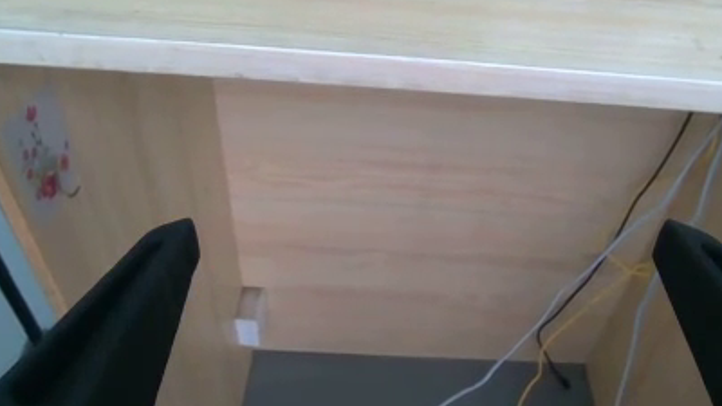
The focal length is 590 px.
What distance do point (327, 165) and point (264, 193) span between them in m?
0.121

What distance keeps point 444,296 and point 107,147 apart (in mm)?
754

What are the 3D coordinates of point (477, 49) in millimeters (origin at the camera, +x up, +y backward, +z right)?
(76, -304, 58)

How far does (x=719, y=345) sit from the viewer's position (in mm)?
104

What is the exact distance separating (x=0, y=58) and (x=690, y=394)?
95.7 cm

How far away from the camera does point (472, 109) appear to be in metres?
0.883

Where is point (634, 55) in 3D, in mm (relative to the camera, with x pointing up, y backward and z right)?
(77, -313, 143)

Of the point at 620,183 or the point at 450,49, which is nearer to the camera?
the point at 450,49

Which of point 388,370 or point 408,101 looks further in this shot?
point 388,370

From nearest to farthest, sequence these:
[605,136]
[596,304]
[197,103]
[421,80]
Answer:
[421,80], [197,103], [605,136], [596,304]

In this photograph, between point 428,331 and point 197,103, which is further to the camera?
point 428,331

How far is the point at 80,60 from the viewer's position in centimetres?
29.8

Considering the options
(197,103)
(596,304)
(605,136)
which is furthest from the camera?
(596,304)

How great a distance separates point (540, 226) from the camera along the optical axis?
102.2 centimetres

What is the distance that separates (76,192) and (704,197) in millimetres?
838

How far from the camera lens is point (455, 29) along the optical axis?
1.058 feet

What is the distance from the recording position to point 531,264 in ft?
3.551

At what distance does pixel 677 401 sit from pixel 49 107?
939mm

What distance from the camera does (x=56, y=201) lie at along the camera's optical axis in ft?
1.508

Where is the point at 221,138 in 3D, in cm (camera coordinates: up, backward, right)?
(9.5, -92.1, -21.2)

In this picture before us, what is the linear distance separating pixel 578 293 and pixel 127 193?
0.852m

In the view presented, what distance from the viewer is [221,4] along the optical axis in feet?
1.093

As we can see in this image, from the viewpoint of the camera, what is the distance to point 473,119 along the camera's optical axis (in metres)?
0.894
